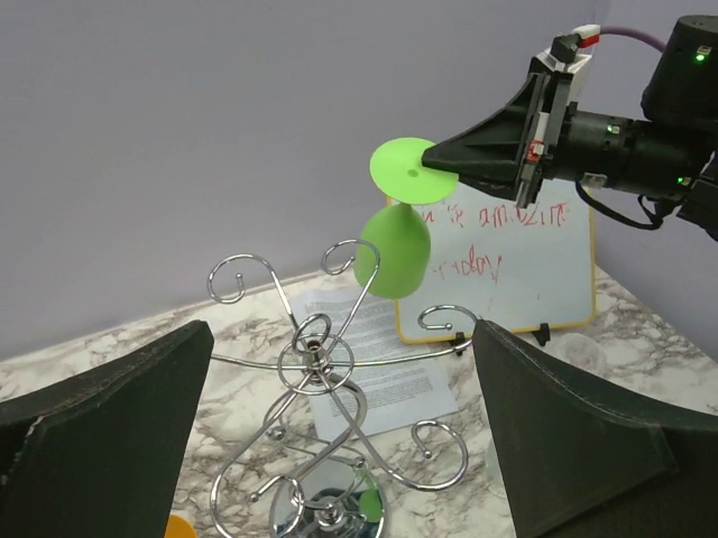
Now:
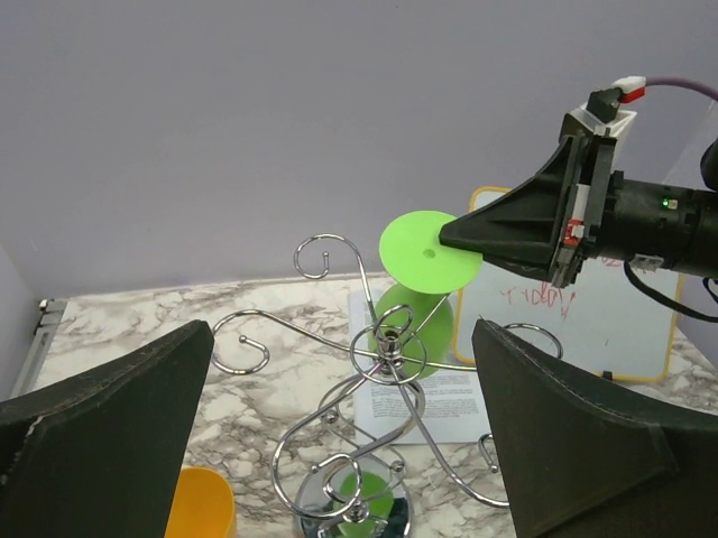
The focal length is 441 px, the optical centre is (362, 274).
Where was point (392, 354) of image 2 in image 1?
[319, 363]
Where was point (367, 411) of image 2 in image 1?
[326, 412]
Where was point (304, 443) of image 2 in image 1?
[269, 458]
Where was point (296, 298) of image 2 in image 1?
[236, 315]
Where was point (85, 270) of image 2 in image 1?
[2, 333]
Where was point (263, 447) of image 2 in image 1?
[228, 473]
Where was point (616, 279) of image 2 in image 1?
[535, 236]
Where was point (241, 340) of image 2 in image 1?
hidden
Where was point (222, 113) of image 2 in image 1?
[114, 145]
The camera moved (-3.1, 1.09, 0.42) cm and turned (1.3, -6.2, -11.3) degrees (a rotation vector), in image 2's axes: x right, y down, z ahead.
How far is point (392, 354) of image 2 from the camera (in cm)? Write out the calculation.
Match in image 1: (319, 363)
Lens distortion: small
Without the rotation = (319, 363) rotated by (-1.3, 6.2, 11.3) degrees = (349, 367)
Parallax in x = 349 − 392 = -43 px
Pixels from centre = 349 − 362 = -13 px
Depth = (focal length × move right − pixels from centre × move ahead) ÷ parallax = (441 × (-3.1) − (-13) × 0.42) ÷ (-43) = (-1367.1 − (-5.46)) ÷ (-43) = -1361.64 ÷ (-43) = 31.7 cm
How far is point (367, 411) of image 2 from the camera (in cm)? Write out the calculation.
Match in image 1: (326, 412)
Lens distortion: small
Without the rotation = (326, 412) rotated by (-1.3, 6.2, 11.3) degrees = (346, 417)
Parallax in x = 346 − 367 = -21 px
Pixels from centre = 346 − 362 = -16 px
Depth = (focal length × move right − pixels from centre × move ahead) ÷ parallax = (441 × (-3.1) − (-16) × 0.42) ÷ (-21) = (-1367.1 − (-6.72)) ÷ (-21) = -1360.38 ÷ (-21) = 64.8 cm
